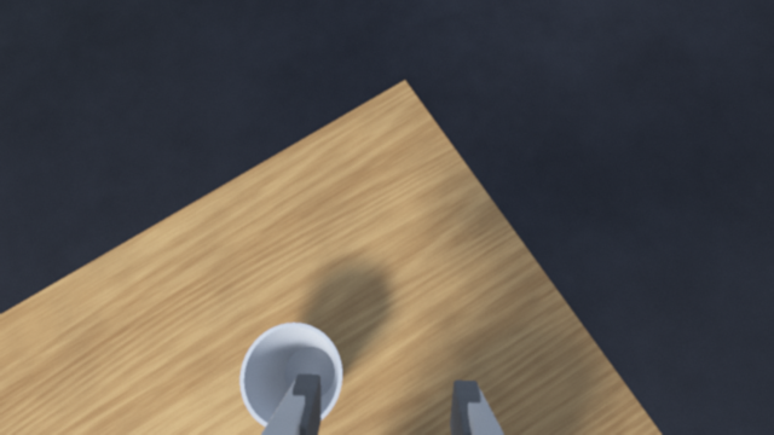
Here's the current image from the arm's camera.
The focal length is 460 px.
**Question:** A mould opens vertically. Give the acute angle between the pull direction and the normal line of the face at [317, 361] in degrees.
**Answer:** 0°

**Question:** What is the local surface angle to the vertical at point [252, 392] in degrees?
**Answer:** 13°

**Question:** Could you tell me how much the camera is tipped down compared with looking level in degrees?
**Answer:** 73°

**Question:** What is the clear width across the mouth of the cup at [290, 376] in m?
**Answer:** 0.042 metres

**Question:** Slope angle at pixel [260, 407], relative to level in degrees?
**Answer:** 77°

